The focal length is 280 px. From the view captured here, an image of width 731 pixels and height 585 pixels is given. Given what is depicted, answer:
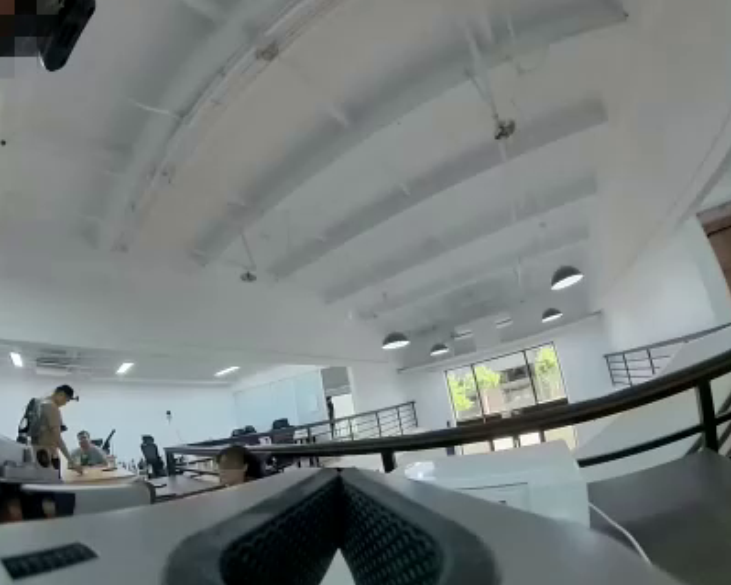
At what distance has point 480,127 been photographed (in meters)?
3.04

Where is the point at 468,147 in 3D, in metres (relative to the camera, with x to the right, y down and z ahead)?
(1.297, -1.848, 3.310)

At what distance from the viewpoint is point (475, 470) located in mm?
538

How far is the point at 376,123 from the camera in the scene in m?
2.65

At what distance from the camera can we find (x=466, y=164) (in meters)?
3.56

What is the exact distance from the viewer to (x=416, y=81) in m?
2.40

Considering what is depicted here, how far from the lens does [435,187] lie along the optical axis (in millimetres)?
3756

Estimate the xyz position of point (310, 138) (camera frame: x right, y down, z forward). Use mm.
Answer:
(-559, -1662, 2802)

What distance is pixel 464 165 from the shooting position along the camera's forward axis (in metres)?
3.57

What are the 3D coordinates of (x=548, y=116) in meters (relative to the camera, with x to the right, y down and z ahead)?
(2.230, -2.201, 2.871)

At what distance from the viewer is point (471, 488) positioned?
436 mm

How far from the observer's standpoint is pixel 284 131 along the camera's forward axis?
264.7cm
